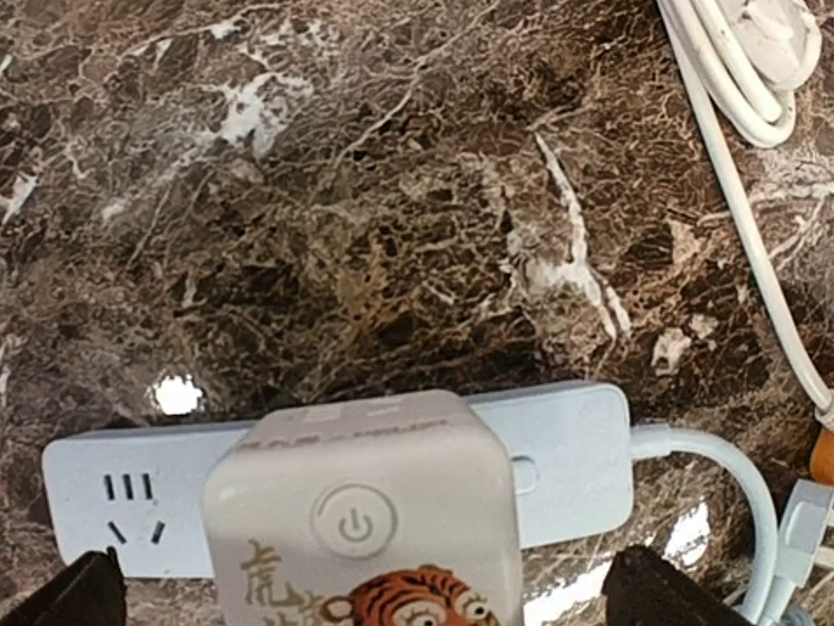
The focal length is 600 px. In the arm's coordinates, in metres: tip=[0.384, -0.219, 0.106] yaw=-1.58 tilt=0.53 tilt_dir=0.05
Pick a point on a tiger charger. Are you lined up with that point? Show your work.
Tiger charger: pixel (359, 516)
Where the gripper would land: (372, 585)
Offset right in the image ≈ -0.002 m
Offset up in the image ≈ 0.013 m
Image right, in the arm's axes = (cos(yaw), sin(yaw)) = (cos(-1.58), sin(-1.58)) = (-0.009, -1.000)
Image up, in the arm's axes = (-sin(yaw), cos(yaw)) = (1.000, -0.009)
Move = offset right * image right + offset up * image up = -0.002 * (-0.009, -1.000) + 0.013 * (1.000, -0.009) = (0.013, 0.002) m
New position = tip + move = (0.384, -0.219) + (0.013, 0.002) = (0.397, -0.217) m
Distance to move = sqrt(0.013^2 + 0.002^2) = 0.013 m
Lined up (within 0.02 m)? 0.013 < 0.02, so yes
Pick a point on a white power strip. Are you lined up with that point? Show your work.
White power strip: pixel (121, 488)
Where the gripper would land: (372, 585)
Offset right in the image ≈ -0.074 m
Offset up in the image ≈ 0.000 m
Image right, in the arm's axes = (cos(yaw), sin(yaw)) = (cos(-1.58), sin(-1.58)) = (-0.009, -1.000)
Image up, in the arm's axes = (-sin(yaw), cos(yaw)) = (1.000, -0.009)
Move = offset right * image right + offset up * image up = -0.074 * (-0.009, -1.000) + 0.000 * (1.000, -0.009) = (0.001, 0.074) m
New position = tip + move = (0.384, -0.219) + (0.001, 0.074) = (0.385, -0.145) m
Distance to move = sqrt(0.001^2 + 0.074^2) = 0.074 m
Lined up (within 0.02 m)? 0.074 >= 0.02, so no
